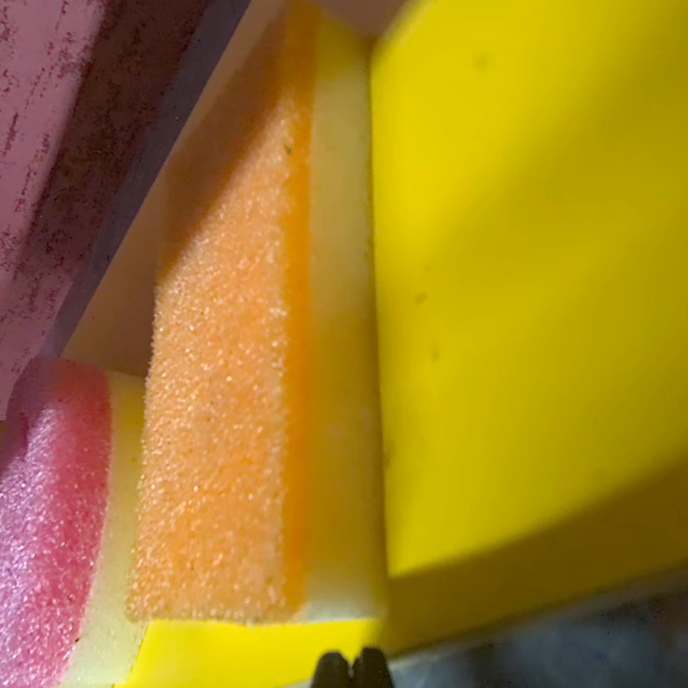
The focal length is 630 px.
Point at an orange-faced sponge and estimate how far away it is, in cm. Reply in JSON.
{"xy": [262, 471], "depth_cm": 10.3}
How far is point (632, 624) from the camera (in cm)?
7.9
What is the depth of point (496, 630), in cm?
9.2
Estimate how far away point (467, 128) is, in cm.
10.8
